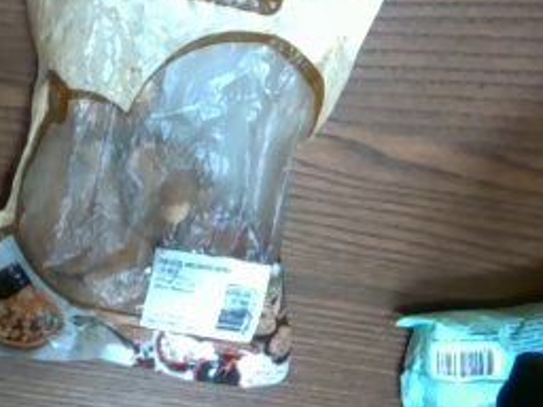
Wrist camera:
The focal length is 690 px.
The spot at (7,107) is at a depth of 293 millimeters.
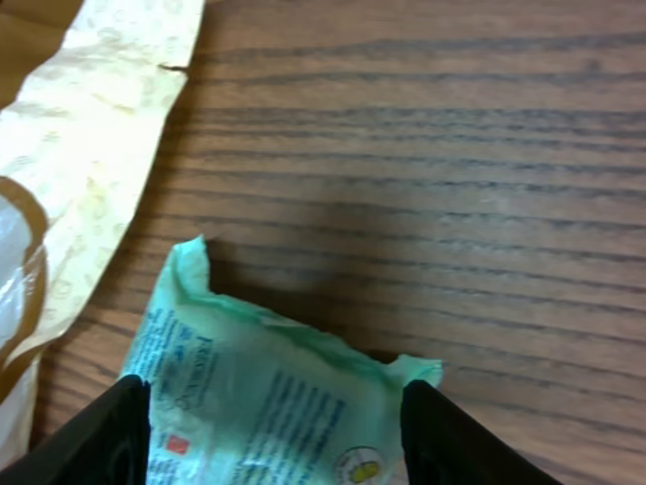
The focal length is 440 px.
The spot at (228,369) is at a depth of 101 millimeters.
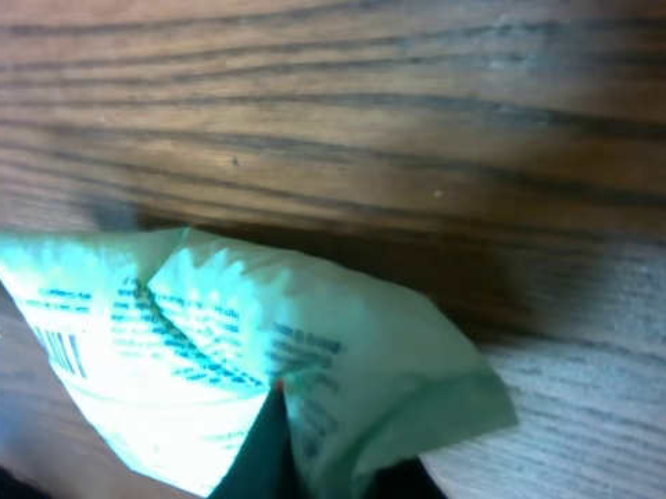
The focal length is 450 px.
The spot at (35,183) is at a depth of 129 millimeters.
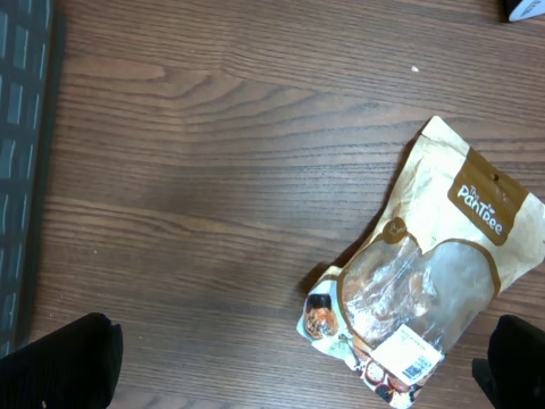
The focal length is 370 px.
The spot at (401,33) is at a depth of 325 millimeters.
